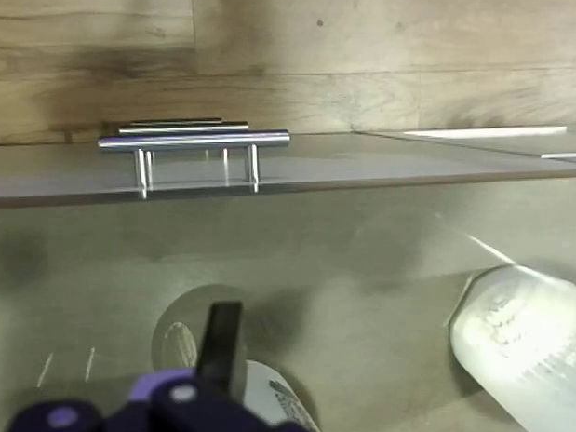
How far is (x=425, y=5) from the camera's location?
1354 millimetres

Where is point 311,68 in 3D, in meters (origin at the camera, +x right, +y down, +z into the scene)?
(0.045, -0.280, 1.324)

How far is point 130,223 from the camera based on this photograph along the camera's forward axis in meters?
0.347

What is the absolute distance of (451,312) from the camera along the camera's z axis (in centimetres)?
39.0

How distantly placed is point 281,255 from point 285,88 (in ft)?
3.247

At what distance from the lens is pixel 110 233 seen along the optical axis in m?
0.346

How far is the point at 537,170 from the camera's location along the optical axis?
403mm

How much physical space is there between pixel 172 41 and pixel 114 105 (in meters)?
0.156

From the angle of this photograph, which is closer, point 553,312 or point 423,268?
point 553,312

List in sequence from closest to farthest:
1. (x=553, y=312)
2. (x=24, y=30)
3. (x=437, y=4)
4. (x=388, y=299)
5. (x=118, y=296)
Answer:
(x=553, y=312) → (x=118, y=296) → (x=388, y=299) → (x=24, y=30) → (x=437, y=4)

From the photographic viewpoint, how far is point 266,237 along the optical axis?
36.2 cm

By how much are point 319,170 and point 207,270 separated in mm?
109

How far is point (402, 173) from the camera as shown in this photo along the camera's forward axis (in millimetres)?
400

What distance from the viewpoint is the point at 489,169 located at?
407 millimetres

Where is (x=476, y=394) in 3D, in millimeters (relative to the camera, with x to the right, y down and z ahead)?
(114, 108, 403)

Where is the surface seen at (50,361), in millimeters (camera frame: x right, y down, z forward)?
(-122, 75, 350)

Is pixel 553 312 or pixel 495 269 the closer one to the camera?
pixel 553 312

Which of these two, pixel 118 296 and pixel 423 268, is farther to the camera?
pixel 423 268

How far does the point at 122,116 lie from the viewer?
1.267 m

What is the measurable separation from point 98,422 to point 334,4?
1286mm

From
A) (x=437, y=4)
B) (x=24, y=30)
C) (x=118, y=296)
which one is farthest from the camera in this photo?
(x=437, y=4)

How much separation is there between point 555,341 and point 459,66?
1163mm

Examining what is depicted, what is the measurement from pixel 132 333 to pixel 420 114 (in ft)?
3.674
